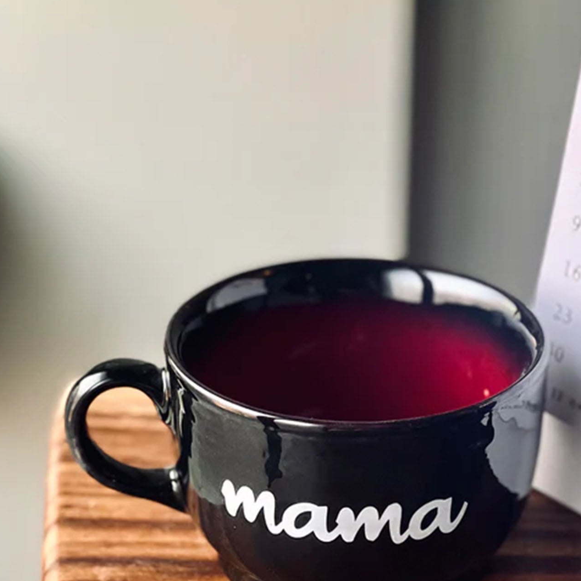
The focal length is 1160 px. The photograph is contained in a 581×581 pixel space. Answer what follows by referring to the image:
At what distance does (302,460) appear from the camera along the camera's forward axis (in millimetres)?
329

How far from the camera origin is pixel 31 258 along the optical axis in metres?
0.63

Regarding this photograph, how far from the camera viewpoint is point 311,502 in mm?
333

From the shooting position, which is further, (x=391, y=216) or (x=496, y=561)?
(x=391, y=216)

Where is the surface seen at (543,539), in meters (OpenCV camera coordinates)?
(0.09, 0.09, 0.42)

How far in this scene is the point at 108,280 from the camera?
0.63m

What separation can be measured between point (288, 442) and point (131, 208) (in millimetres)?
301

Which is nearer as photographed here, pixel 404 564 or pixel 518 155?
pixel 404 564

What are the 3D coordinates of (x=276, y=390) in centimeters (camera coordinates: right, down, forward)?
(-1, 4, 43)

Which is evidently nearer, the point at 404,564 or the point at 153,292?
the point at 404,564

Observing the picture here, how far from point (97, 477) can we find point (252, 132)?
242 millimetres

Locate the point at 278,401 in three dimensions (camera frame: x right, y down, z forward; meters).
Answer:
(0.00, 0.04, 0.43)

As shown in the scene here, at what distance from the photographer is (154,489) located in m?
0.38

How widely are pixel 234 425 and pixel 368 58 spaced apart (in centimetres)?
26

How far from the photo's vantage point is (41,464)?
0.68m

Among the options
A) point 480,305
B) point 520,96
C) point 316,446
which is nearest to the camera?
point 316,446

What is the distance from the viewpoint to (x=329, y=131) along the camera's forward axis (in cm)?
57

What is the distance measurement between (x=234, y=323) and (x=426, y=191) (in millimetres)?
188

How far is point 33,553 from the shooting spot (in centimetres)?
71

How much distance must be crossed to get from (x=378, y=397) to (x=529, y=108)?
0.50ft

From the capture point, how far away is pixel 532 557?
41 cm

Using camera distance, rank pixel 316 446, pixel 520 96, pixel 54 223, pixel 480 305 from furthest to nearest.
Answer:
pixel 54 223 → pixel 520 96 → pixel 480 305 → pixel 316 446

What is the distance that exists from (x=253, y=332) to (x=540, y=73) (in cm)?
17
